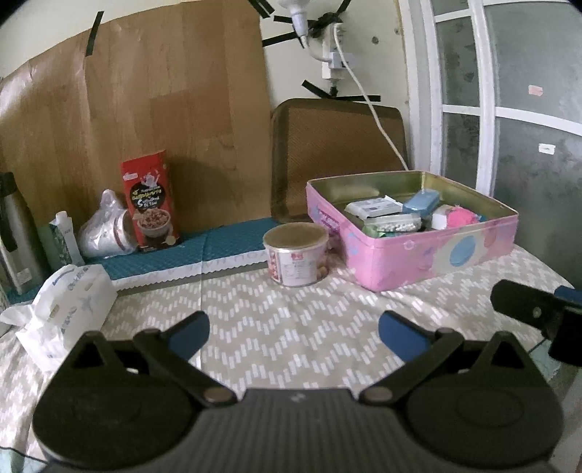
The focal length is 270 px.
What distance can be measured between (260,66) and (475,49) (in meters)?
0.514

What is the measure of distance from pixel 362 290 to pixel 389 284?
3.4 cm

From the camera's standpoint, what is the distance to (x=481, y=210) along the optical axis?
1.386 feet

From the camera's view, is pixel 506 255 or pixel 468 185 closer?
pixel 506 255

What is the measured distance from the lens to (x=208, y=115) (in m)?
0.505

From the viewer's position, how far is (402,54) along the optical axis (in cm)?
57.8

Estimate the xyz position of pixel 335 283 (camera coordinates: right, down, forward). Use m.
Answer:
(0.047, 0.045, 0.327)

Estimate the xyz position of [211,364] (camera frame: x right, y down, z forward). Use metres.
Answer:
(-0.081, 0.110, 0.228)

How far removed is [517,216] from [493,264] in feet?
0.299

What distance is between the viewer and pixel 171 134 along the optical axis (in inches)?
19.49

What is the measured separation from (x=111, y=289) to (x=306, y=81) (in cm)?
57.9

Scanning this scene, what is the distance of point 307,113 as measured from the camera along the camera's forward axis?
0.558 metres

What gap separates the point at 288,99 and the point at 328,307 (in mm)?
480

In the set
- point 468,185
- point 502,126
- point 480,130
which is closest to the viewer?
point 502,126

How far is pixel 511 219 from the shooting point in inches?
12.44

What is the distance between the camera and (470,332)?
0.223 m

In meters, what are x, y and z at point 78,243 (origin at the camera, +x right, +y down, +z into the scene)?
(-0.477, -0.007, 0.441)

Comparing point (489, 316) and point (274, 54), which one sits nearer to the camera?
point (489, 316)

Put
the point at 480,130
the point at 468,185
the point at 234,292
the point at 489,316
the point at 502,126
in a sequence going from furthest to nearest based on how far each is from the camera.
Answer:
the point at 468,185, the point at 480,130, the point at 502,126, the point at 234,292, the point at 489,316

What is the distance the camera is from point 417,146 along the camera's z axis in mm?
677

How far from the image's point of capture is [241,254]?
42.6 centimetres

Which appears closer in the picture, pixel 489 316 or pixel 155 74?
pixel 489 316

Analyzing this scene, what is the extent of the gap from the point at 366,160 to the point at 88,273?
62.2cm
